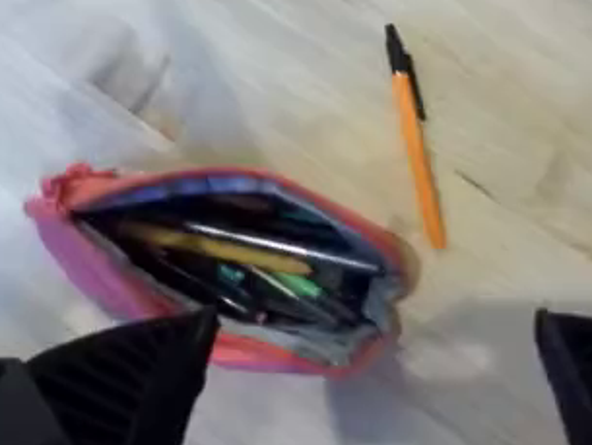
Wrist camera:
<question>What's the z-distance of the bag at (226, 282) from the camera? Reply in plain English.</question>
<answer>Around 43.0 cm.</answer>
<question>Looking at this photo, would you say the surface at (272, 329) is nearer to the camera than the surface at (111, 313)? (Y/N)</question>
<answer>Y.</answer>
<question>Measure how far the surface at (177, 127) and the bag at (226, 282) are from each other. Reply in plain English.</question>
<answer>The distance is about 11.8 cm.</answer>
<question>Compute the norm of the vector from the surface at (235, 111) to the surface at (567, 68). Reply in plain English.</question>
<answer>About 21.4 cm, straight-line.</answer>
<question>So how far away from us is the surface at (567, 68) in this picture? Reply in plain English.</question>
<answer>It's 43.7 cm away.</answer>
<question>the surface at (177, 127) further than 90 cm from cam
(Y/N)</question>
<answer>N.</answer>
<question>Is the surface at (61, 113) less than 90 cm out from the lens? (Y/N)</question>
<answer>Y.</answer>
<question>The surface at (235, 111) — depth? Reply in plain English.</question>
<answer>I'd say 47.7 cm.</answer>
